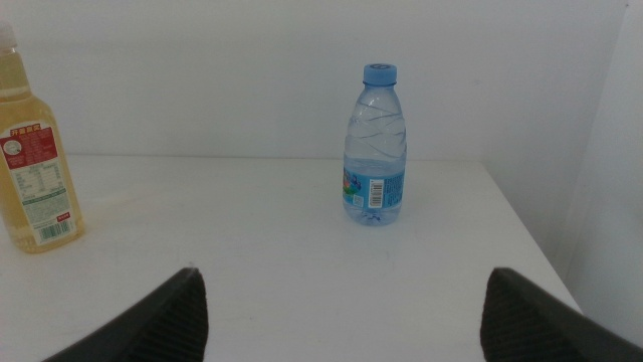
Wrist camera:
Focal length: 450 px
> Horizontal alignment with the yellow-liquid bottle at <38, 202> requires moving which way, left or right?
left
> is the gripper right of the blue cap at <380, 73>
No.
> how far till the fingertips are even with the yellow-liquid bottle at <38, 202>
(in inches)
11.1
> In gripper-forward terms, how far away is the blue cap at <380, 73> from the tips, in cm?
33.3
